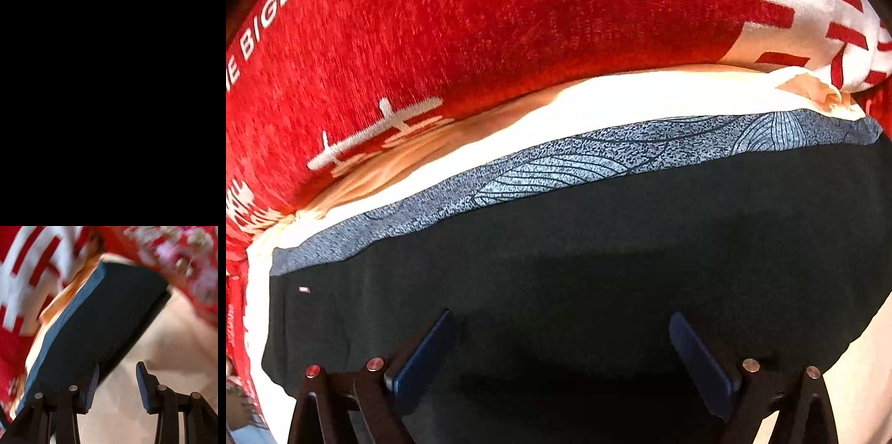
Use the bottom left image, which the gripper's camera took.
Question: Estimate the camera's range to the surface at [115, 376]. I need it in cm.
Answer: Depth: 15.7 centimeters.

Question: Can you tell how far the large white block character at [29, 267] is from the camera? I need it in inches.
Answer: Its depth is about 6.4 inches.

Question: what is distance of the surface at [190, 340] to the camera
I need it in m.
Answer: The camera is 0.111 meters from the surface at [190, 340].

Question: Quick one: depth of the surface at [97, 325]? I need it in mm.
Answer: Its depth is about 153 millimeters.

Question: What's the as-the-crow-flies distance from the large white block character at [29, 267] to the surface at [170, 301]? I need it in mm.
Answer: About 246 millimeters, straight-line.

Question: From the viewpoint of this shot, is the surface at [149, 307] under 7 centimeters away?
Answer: No.

